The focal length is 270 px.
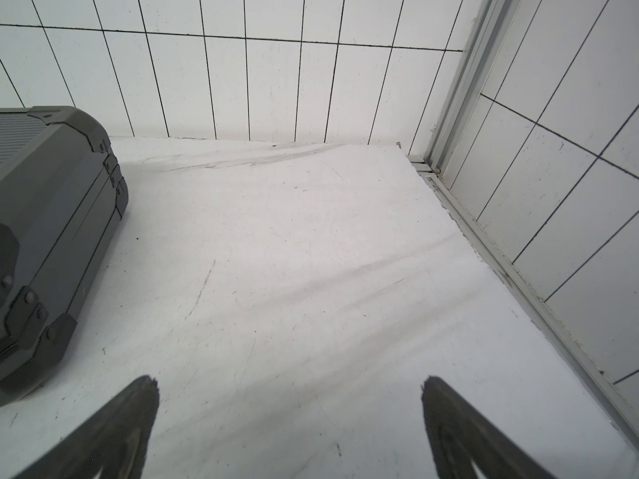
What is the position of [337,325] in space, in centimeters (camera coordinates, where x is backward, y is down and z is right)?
(-21.3, 6.3, 1.3)

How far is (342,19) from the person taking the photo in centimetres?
36.9

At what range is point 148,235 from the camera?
260 millimetres

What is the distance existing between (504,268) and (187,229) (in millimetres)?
362

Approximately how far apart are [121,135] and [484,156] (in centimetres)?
53.7

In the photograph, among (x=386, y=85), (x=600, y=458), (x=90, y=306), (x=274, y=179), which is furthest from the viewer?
(x=386, y=85)

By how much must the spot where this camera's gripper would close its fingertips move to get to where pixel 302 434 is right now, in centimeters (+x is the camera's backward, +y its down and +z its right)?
(-6.1, 5.5, -0.5)

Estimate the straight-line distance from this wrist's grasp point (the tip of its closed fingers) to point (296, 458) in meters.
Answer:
0.081

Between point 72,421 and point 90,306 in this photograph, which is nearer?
point 72,421

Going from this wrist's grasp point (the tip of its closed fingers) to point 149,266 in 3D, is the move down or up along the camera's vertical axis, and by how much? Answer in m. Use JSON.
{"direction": "up", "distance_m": 0.028}

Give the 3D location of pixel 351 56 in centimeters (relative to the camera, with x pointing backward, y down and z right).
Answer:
(-39.3, -24.6, 4.4)

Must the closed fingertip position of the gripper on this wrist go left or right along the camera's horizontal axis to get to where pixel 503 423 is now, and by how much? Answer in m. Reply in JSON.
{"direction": "right", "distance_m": 0.118}

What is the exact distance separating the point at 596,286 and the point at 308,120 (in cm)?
37.7

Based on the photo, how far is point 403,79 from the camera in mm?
420

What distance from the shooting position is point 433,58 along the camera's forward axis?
1.345ft

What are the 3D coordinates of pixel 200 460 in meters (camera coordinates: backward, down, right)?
(-0.138, 0.111, -0.064)

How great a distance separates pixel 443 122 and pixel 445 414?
45.8cm

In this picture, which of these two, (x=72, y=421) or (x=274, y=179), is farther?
(x=274, y=179)

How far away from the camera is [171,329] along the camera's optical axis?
0.622ft

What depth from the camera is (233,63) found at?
0.375 metres

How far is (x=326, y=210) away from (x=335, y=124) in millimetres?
178

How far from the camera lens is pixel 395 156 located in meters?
0.477

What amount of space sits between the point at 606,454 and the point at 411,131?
40.6cm

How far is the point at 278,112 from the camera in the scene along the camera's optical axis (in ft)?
1.370

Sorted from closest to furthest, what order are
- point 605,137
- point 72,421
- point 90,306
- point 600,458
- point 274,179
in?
point 72,421, point 600,458, point 90,306, point 605,137, point 274,179

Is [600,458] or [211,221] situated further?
[211,221]

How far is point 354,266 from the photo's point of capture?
0.264m
